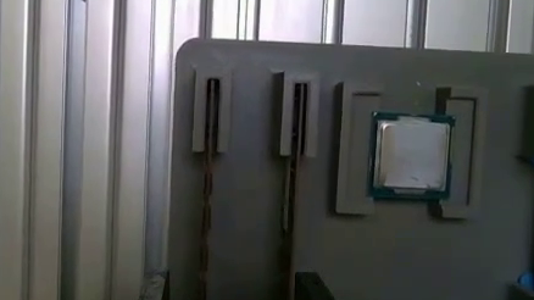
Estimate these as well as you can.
The square silver chip is at a depth of 20.7 centimetres.
The true width of the square silver chip is 3.2 centimetres.
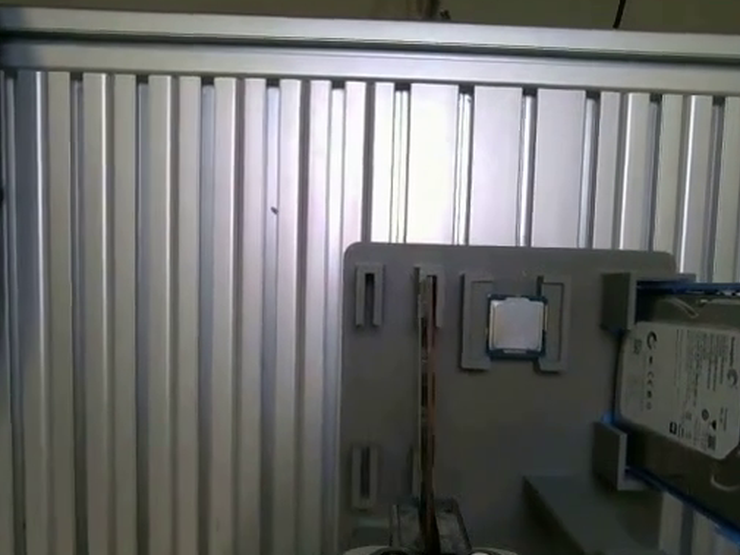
The square silver chip is at a depth of 34.5 centimetres.
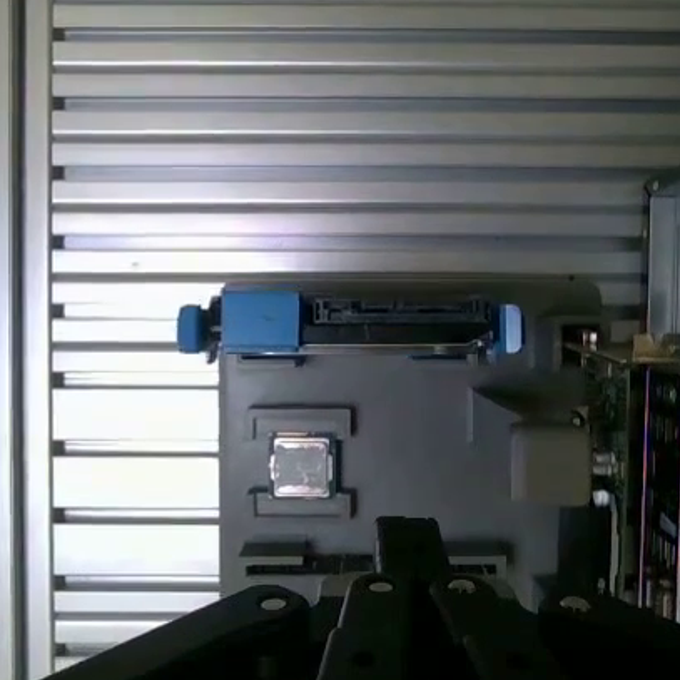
The small square silver chip is at a depth of 36.1 centimetres.
